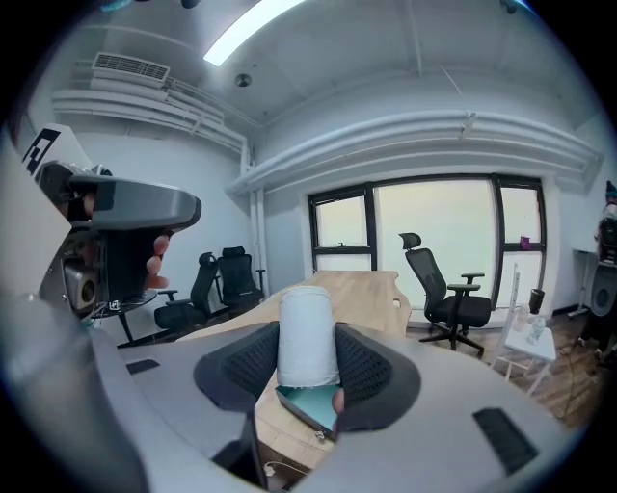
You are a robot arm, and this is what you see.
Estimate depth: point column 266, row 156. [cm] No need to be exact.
about 203cm
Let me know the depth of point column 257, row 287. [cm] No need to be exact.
about 222cm
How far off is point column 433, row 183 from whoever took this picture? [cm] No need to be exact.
about 136cm
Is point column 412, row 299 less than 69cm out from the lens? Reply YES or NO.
NO
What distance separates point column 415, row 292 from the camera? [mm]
about 1617mm
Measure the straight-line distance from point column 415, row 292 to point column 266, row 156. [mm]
about 2950mm
